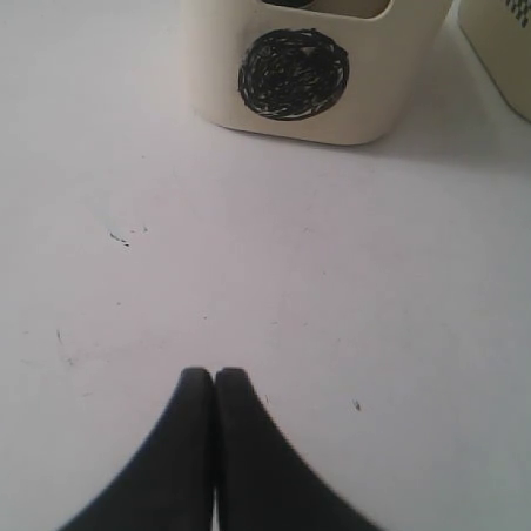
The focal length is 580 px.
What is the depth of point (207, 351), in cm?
23.1
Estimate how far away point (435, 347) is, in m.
0.24
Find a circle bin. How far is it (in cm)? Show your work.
Position in the image: (301, 82)
Edges: (187, 72), (416, 72)
Apparent size = 416 - 187 = 229 px
Real size ≈ 11.1 cm
Distance from the camera = focal length * real size / apparent size = 580 * 11.1 / 229 = 28.1 cm
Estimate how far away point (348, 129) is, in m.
0.30
